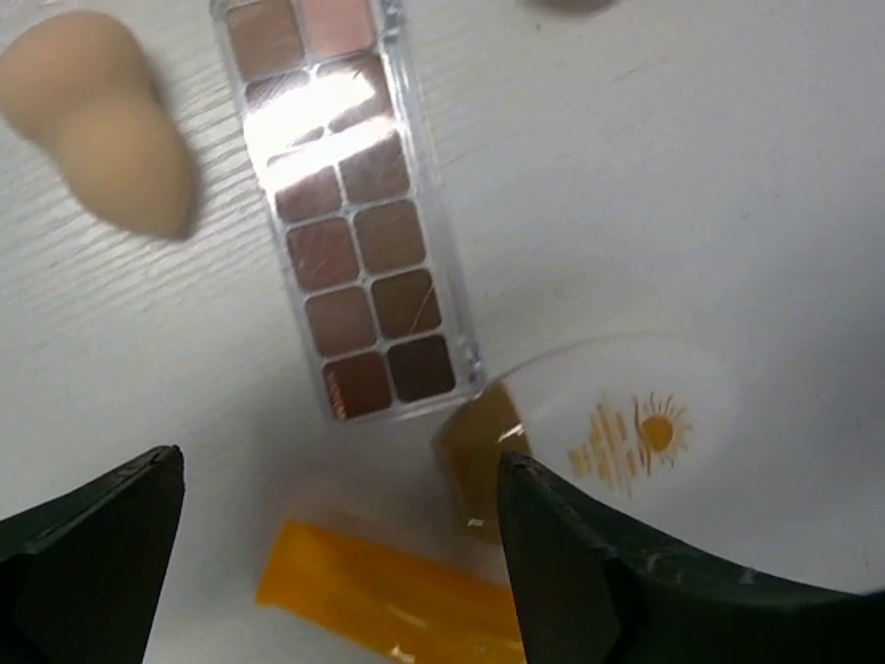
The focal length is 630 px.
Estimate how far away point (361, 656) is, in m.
0.224
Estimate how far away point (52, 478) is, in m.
0.202
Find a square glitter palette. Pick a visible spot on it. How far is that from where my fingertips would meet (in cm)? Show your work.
Where the fingertips would meet: pixel (337, 462), depth ≈ 14.9 cm
Square glitter palette: pixel (319, 71), depth ≈ 18.3 cm
Forward = object depth − fingertip depth = 18.3 − 14.9 = 3.4 cm
Right of the fingertips ≈ -0.6 cm
Down from the fingertips ≈ -11.0 cm
Distance = √(forward² + right² + down²) = √(3.4² + (-0.6)² + (-11.0)²) = 11.5 cm
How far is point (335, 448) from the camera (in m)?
0.207
